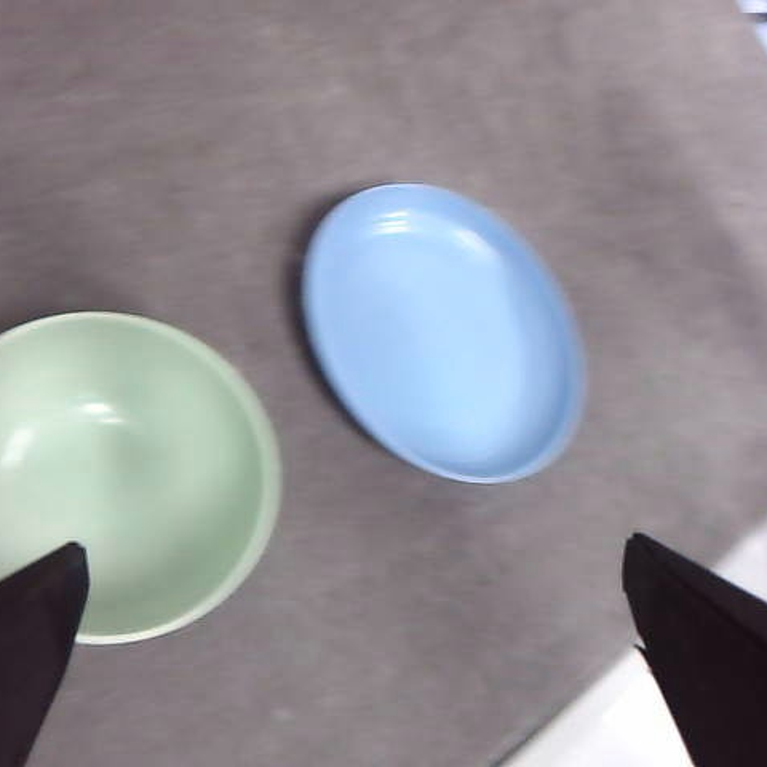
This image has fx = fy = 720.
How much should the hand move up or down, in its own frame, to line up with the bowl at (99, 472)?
Down: 90mm.
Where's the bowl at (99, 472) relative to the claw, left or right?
Left.
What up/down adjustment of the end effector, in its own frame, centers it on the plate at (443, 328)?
Down: 59mm.
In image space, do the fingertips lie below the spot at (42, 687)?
No.
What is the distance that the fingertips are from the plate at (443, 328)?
353mm.
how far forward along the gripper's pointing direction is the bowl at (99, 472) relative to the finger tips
205mm.
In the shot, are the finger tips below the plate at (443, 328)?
Yes.
